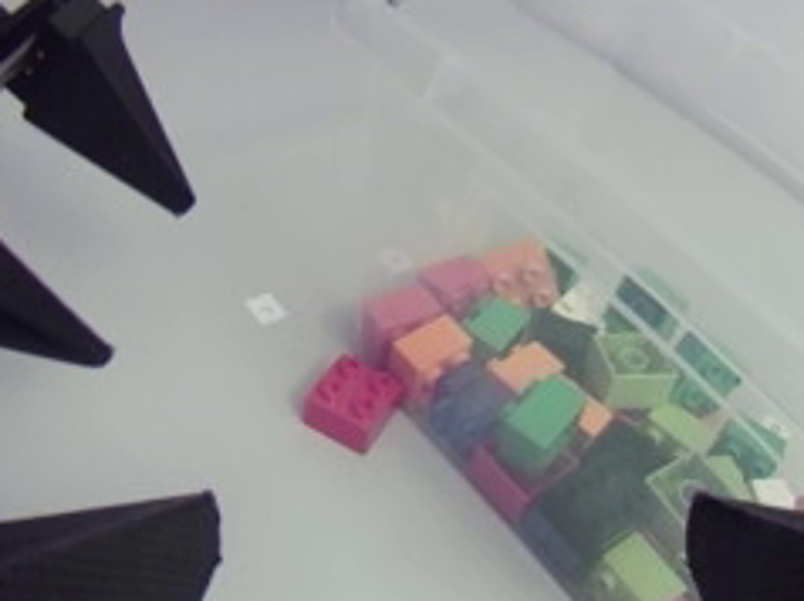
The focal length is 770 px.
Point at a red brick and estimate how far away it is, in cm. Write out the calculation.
Pixel: (342, 400)
Endpoints: (328, 436), (375, 366)
Apparent size = sqrt((375 - 328)^2 + (436 - 366)^2) = 84 px
Physical size: about 3.8 cm
Distance from the camera = focal length * physical size / apparent size = 770 * 3.8 / 84 = 34.8 cm
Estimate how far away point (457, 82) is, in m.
0.216
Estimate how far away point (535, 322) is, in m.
0.247
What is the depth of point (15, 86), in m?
0.241
